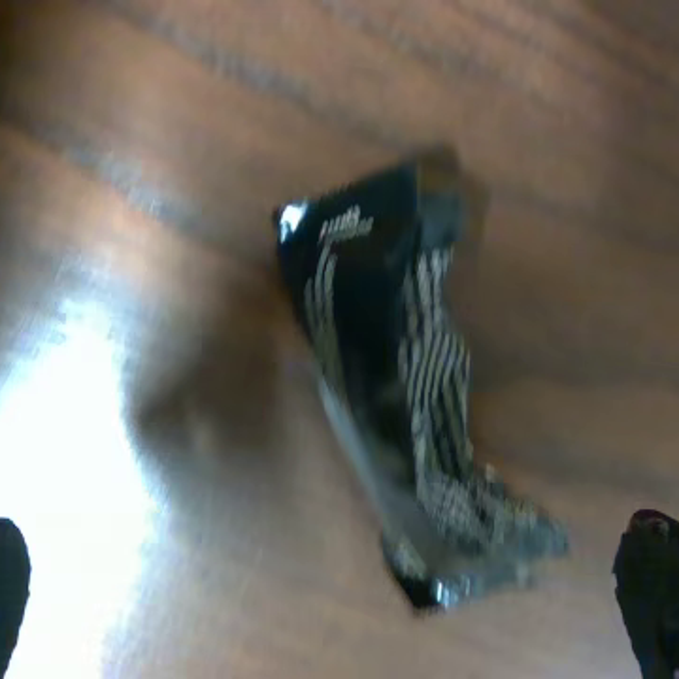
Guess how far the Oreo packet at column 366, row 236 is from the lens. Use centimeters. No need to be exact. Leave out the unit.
10
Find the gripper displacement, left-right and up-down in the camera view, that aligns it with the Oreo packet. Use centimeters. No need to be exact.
1 to the right, 4 up
